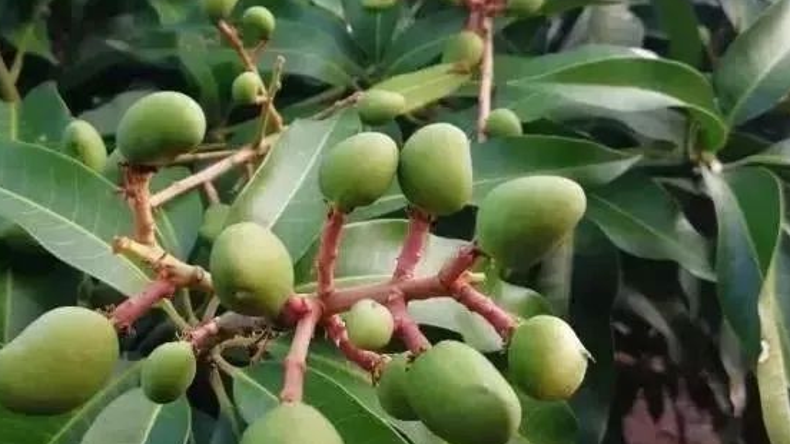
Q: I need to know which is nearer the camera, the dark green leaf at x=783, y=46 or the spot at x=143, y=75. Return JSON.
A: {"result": "dark green leaf at x=783, y=46"}
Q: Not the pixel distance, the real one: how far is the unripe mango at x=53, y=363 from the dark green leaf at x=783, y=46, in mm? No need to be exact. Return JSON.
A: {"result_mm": 322}
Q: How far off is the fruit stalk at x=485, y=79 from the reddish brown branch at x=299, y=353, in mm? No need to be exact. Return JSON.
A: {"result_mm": 210}
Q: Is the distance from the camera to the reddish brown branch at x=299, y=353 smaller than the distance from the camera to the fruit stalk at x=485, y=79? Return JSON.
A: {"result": true}
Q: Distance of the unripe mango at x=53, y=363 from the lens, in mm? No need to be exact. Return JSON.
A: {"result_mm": 386}
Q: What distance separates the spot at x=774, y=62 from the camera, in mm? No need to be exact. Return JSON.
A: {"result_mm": 595}
